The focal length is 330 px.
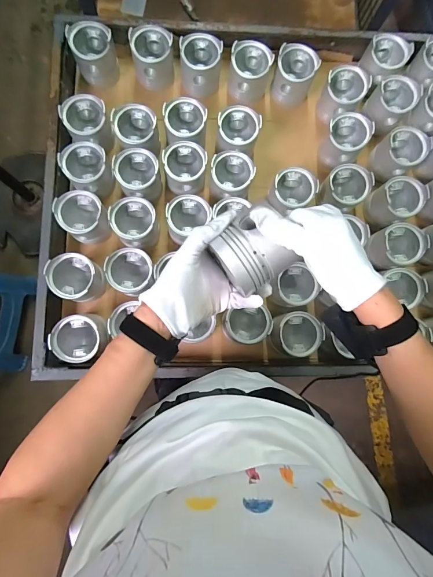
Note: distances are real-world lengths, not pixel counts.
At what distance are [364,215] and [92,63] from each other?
25.74 inches

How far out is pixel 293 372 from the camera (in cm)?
63.3

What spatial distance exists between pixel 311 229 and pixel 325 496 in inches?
9.40

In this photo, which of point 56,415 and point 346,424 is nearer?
point 56,415

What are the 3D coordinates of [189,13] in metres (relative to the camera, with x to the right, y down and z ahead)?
(-0.103, -1.036, 1.240)

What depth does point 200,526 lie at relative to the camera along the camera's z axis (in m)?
0.20

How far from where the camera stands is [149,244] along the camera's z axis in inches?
26.45

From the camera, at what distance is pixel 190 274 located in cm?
36.2

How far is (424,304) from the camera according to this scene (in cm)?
68.6

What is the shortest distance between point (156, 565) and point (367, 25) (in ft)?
5.55

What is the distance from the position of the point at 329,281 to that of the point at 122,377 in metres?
0.23

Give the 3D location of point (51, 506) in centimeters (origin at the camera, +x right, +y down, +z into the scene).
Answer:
(-14.8, 19.5, 29.6)

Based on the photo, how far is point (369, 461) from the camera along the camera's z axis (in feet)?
4.08

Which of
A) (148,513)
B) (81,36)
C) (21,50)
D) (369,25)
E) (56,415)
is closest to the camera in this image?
(148,513)

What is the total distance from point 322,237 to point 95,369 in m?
0.27

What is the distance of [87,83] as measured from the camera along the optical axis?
733 millimetres

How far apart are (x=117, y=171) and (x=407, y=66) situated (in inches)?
26.53

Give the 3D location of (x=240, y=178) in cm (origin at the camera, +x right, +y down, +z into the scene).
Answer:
(5.1, -23.2, 69.6)

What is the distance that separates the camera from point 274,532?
196mm

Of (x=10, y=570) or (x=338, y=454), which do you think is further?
(x=338, y=454)

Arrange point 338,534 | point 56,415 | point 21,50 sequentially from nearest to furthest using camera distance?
1. point 338,534
2. point 56,415
3. point 21,50

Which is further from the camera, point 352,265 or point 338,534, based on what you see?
point 352,265

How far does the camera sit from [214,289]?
0.41 m
